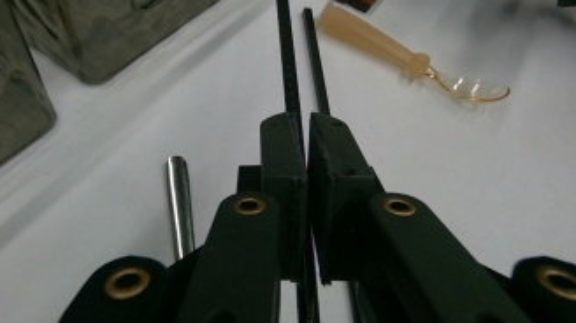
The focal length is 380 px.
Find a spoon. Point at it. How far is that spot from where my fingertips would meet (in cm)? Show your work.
Where the fingertips would meet: at (299, 146), depth ≈ 11.4 cm
Spoon: at (339, 23), depth ≈ 25.3 cm
Forward = object depth - fingertip depth = 25.3 - 11.4 = 13.9 cm
Right of the fingertips ≈ 3.9 cm
Down from the fingertips ≈ -7.2 cm
Total distance = √(forward² + right² + down²) = √(13.9² + 3.9² + (-7.2)²) = 16.1 cm
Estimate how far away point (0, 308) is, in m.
0.140
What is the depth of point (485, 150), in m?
0.224
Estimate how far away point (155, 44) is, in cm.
23.1
